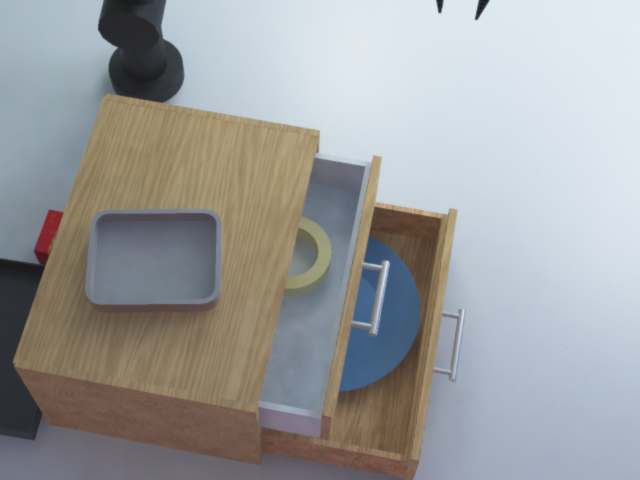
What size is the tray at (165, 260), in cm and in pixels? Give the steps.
Physical span ≈ 16.3 cm
Endpoints: (88, 260), (221, 260)
Span in the image = 221 - 88 = 133 px
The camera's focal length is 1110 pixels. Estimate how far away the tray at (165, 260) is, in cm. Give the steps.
Distance = focal length * physical span / span in the image = 1110 * 16.3 / 133 = 136.0 cm
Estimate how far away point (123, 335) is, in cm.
134.8
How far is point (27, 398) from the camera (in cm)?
153.3
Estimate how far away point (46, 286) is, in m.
1.376
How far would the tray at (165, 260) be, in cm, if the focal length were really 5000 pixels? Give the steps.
Distance = focal length * physical span / span in the image = 5000 * 16.3 / 133 = 612.8 cm
